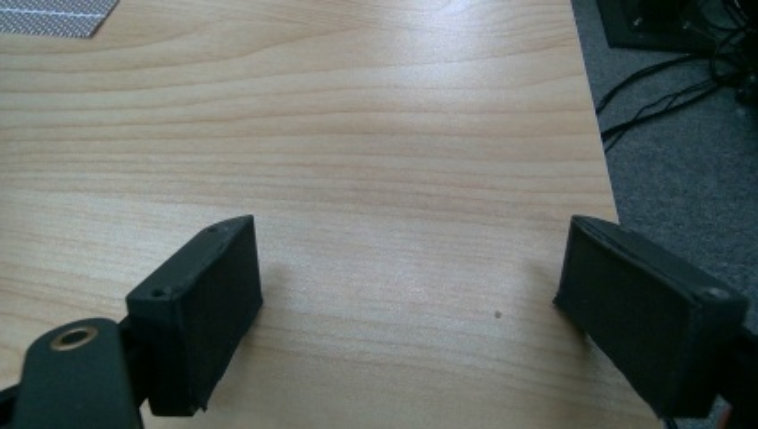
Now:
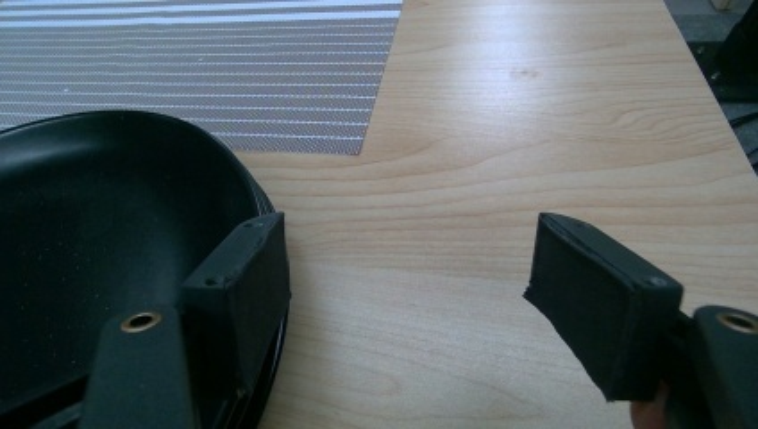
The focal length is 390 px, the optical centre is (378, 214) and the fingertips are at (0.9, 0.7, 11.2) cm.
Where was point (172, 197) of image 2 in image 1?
out of view
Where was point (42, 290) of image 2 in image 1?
out of view
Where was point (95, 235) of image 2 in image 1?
out of view
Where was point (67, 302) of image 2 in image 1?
out of view
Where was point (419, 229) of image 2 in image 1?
[138, 139]
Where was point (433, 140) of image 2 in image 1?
[202, 22]
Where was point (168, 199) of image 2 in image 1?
out of view
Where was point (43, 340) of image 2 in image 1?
out of view
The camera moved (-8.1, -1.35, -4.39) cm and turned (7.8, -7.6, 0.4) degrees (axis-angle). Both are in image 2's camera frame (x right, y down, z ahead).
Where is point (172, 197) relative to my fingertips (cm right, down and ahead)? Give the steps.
Match in image 1: out of view, so can't triangulate
Depth: about 18.1 cm
Right of the camera = (x - centre x) * depth / focal length = (172 - 378) * 18.1 / 390 = -9.6 cm
Down from the camera = (y - centre y) * depth / focal length = (197 - 214) * 18.1 / 390 = -0.8 cm
From the fingertips = (right, down, depth) - fingertips = (-9.6, -0.8, 18.1) - (0.9, 0.7, 11.2) = (-10.5, -1.5, 6.9) cm
Would closing now pinch that exact spot? no
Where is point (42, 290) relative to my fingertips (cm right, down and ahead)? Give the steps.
Match in image 1: out of view, so can't triangulate
Depth: about 16.6 cm
Right of the camera: about -14.5 cm
Down from the camera: about 3.3 cm
From the fingertips = (right, down, depth) - fingertips = (-14.5, 3.3, 16.6) - (0.9, 0.7, 11.2) = (-15.4, 2.6, 5.4) cm
Would closing now pinch that exact spot? no
